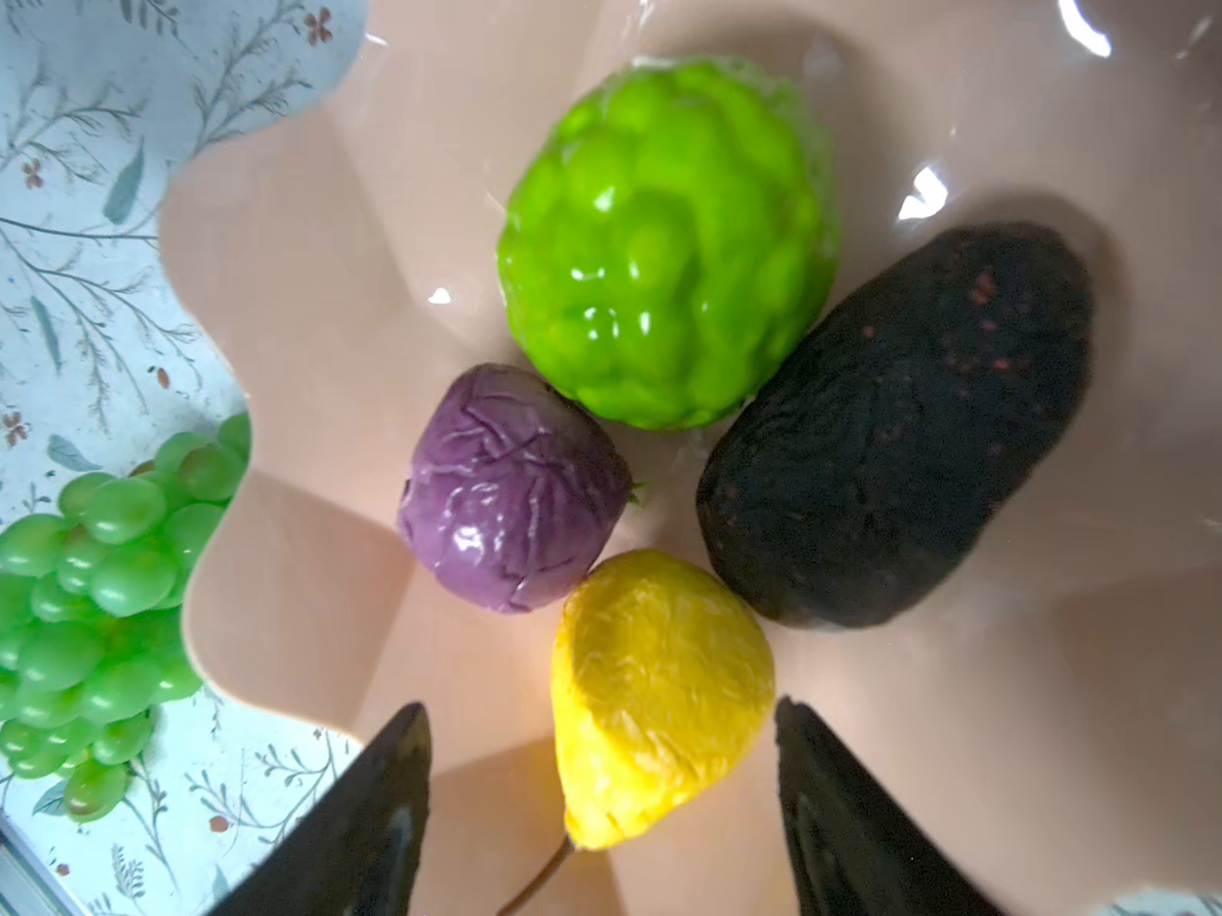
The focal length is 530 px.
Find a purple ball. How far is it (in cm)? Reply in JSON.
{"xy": [517, 489], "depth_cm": 10.9}
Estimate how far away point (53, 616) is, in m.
0.171
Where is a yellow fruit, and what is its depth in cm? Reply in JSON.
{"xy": [663, 675], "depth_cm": 10.7}
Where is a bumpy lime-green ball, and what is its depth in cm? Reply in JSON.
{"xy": [669, 243], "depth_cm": 8.4}
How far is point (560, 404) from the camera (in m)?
0.119
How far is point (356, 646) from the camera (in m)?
0.146
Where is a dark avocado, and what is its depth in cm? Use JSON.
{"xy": [899, 426], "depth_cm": 9.5}
